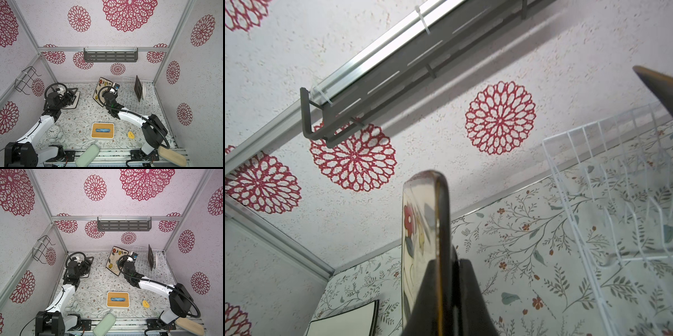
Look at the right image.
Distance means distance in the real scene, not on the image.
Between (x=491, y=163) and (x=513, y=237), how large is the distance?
18.7 centimetres

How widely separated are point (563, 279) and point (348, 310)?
0.473 meters

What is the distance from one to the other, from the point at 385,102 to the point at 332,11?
187 millimetres

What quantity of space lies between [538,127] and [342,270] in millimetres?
742

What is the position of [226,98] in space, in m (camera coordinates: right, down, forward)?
(-0.473, -0.138, 0.401)

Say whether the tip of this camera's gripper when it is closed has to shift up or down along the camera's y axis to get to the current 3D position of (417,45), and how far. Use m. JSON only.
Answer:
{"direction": "up", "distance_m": 0.245}

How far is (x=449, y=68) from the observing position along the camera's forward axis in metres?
0.295

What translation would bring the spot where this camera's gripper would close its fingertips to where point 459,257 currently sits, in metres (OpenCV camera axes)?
(0.025, 0.144, 0.344)

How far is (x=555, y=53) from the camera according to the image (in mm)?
384

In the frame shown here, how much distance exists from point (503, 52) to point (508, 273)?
0.408 m

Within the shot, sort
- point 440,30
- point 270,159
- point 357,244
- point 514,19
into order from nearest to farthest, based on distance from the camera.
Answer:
1. point 514,19
2. point 440,30
3. point 270,159
4. point 357,244

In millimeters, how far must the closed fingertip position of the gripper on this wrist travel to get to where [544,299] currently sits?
296

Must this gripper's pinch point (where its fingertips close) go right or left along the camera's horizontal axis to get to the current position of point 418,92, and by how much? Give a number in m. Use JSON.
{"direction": "left", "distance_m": 0.067}

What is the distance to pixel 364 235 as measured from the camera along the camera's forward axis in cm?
61.9

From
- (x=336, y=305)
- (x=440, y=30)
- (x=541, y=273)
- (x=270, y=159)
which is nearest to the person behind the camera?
(x=440, y=30)

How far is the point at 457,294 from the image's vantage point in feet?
0.242

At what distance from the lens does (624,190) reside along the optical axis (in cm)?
35.4

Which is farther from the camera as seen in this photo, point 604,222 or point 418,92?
point 418,92

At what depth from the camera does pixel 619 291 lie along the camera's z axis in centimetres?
26.4

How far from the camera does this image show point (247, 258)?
53.5 centimetres

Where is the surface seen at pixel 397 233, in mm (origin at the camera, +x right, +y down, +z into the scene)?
(-167, 199, 621)

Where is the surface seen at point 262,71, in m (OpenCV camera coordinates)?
(-0.375, -0.182, 0.377)

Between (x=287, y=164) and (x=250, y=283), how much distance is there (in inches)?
12.83

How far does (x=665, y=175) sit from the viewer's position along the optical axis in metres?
0.336

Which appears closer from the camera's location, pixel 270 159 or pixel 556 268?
pixel 556 268

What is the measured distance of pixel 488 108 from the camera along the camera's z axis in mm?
438

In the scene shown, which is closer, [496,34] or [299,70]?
[496,34]
